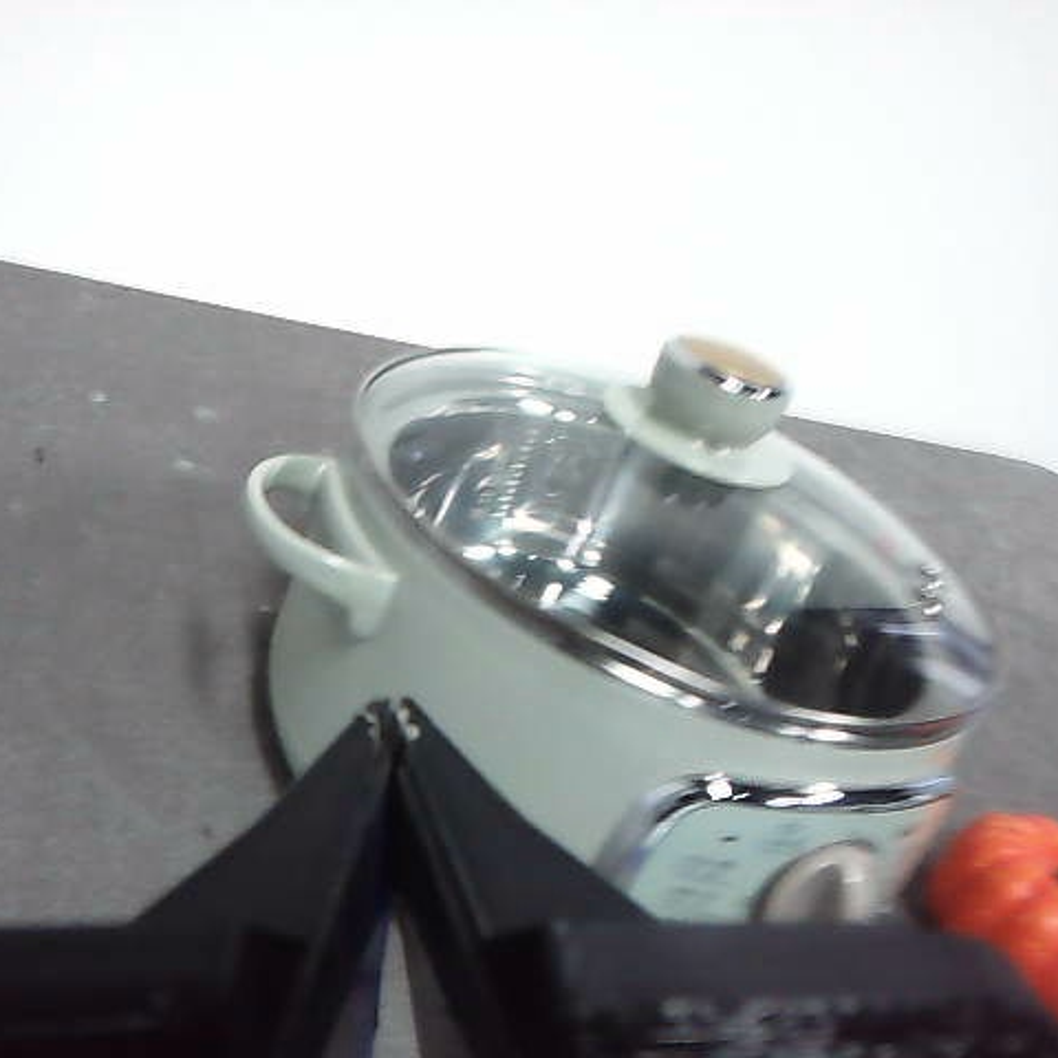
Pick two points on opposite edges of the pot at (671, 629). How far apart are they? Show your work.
Actual size ≈ 23.4 cm
Edges: (268, 460), (964, 738)
Size in the image = √((964 − 268)² + (738 − 460)²) = 749 px
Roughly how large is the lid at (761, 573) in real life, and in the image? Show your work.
Actual size ≈ 23.6 cm
Edges: (446, 353), (966, 717)
Size in the image = √((966 − 446)² + (717 − 353)²) = 635 px
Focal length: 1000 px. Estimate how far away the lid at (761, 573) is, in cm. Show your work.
Distance from the camera = focal length × actual size ÷ size in the image = 1000 × 23.6 ÷ 635 = 37.2 cm
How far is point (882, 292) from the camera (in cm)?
95.9
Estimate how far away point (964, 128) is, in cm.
87.3
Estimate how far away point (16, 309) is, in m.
0.676
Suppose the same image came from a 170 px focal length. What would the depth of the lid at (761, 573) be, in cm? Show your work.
Distance from the camera = focal length × actual size ÷ size in the image = 170 × 23.6 ÷ 635 = 6.3 cm
